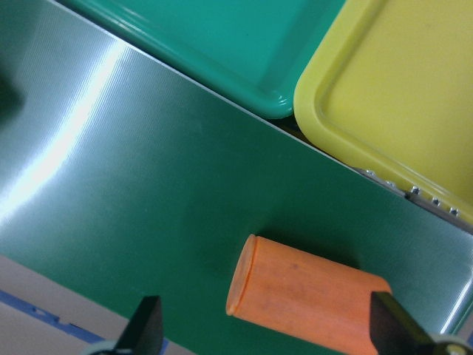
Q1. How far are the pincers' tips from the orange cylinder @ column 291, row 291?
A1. The orange cylinder @ column 291, row 291 sits 2.5 cm from the gripper's fingertips.

